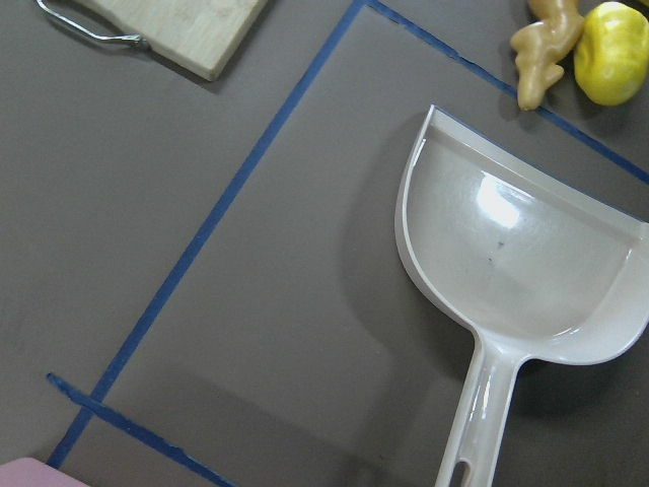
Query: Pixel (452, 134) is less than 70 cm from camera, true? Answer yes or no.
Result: Yes
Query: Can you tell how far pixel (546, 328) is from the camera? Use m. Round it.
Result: 0.39 m or so.
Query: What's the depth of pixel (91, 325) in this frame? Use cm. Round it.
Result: About 35 cm from the camera.
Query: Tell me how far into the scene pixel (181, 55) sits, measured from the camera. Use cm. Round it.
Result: Close to 38 cm.
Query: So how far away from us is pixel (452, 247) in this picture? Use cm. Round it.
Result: Pixel (452, 247) sits about 39 cm away.
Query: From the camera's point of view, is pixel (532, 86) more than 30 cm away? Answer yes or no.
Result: Yes
